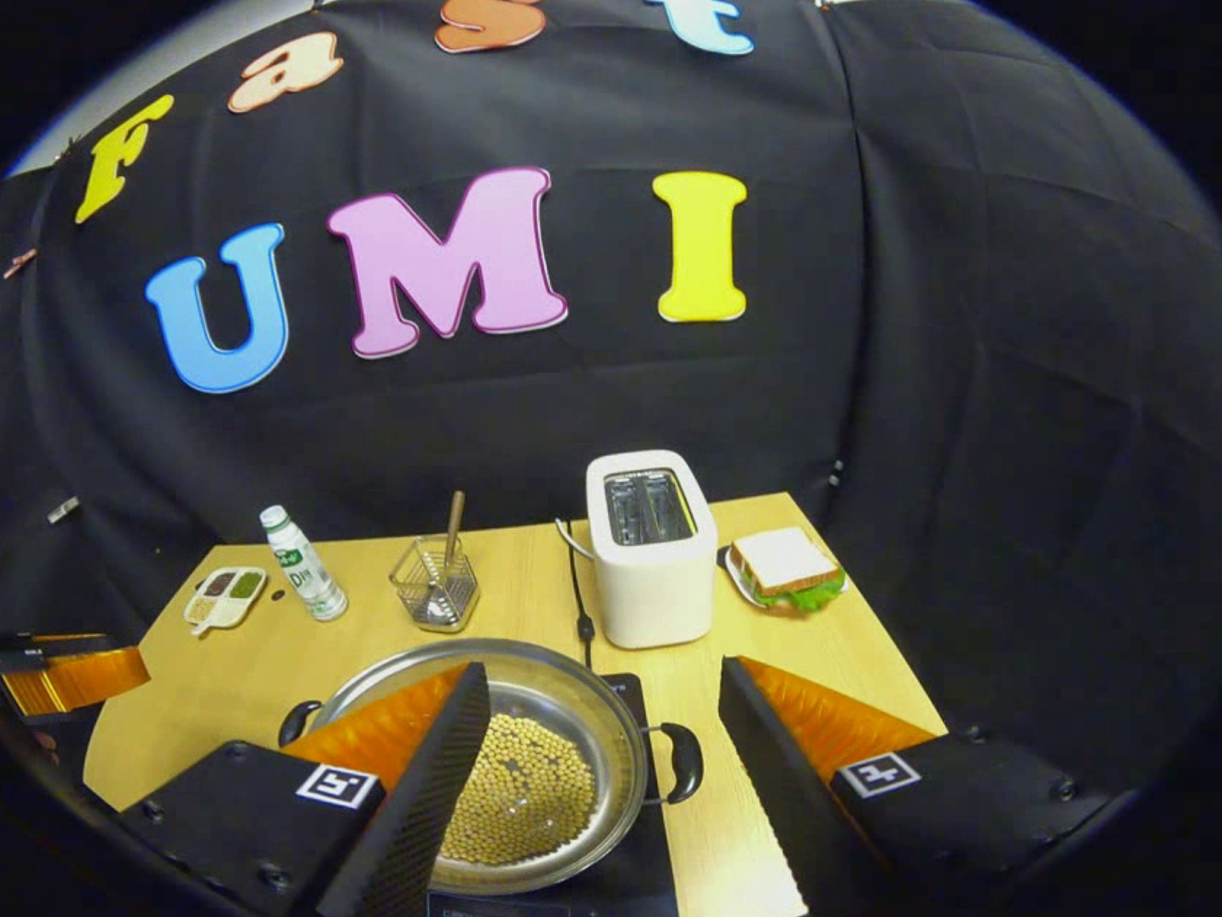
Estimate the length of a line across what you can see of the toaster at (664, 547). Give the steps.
Physical size ~ 12.8 cm
Edge pixels: (589, 553), (717, 544)
Size in pixels = sqrt((717 - 589)**2 + (553 - 544)**2) = 128 px
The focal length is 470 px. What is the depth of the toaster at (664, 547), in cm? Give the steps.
Depth = focal length * physical size / size in pixels = 470 * 12.8 / 128 = 47.0 cm
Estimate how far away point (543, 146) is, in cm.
62.4
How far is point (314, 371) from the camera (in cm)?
73.8
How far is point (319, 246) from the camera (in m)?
0.64
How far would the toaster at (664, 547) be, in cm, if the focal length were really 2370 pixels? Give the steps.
Depth = focal length * physical size / size in pixels = 2370 * 12.8 / 128 = 237.0 cm
